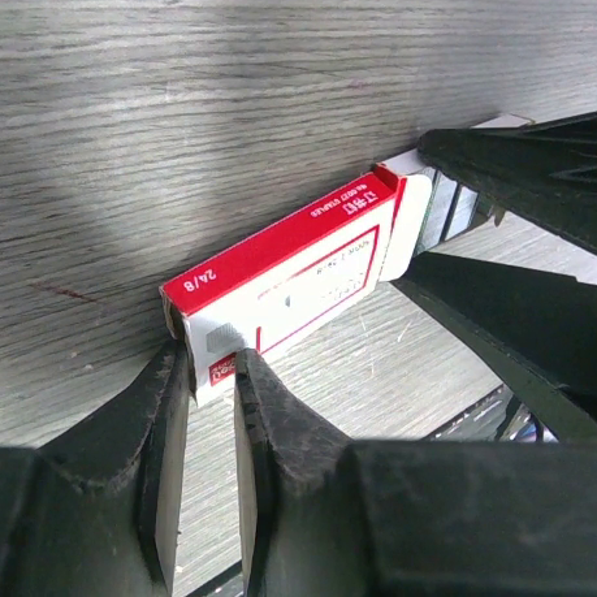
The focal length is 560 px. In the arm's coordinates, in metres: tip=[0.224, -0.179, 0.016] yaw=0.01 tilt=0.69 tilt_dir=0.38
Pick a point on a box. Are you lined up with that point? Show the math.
Box: pixel (251, 301)
Spot straight below the gripper: (206, 355)
Gap right in the picture ≈ 0.008 m
Gap up in the picture ≈ 0.018 m
Picture right, in the arm's axes = (cos(yaw), sin(yaw)) = (cos(0.01), sin(0.01)) = (1.000, 0.010)
Picture up, in the arm's axes = (-sin(yaw), cos(yaw)) = (-0.010, 1.000)
Move = gap right × picture right + gap up × picture up = 0.008 × (1.000, 0.010) + 0.018 × (-0.010, 1.000) = (0.008, 0.018) m
Goal = tip + move = (0.224, -0.179) + (0.008, 0.018) = (0.232, -0.161) m
Distance to move = √(0.008² + 0.018²) = 0.01970 m
Lined up (within 0.02 m)? 0.01970 < 0.02, so yes
